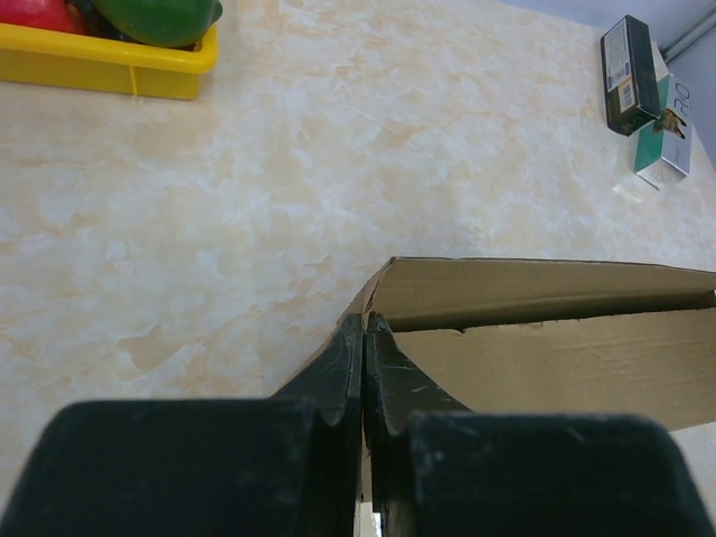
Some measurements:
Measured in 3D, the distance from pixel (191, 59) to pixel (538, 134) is 412 mm.
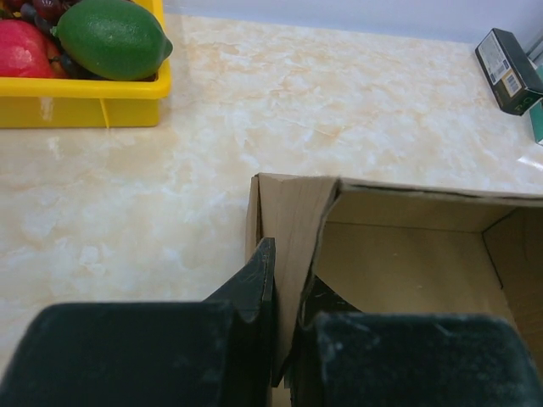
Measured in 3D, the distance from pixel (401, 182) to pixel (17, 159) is 400 mm.
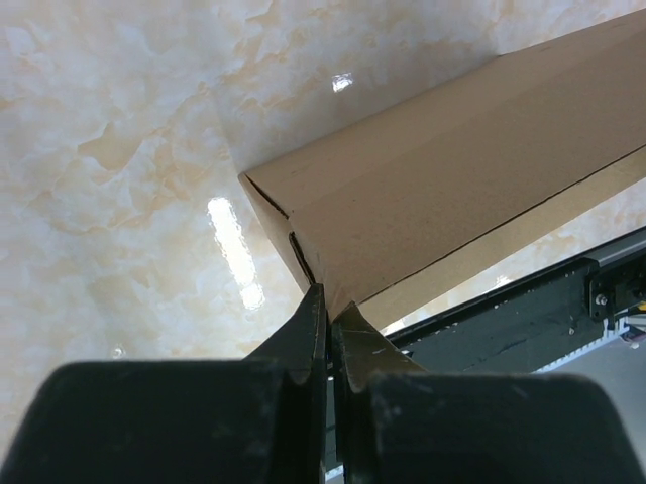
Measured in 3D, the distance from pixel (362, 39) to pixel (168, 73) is 152 mm.
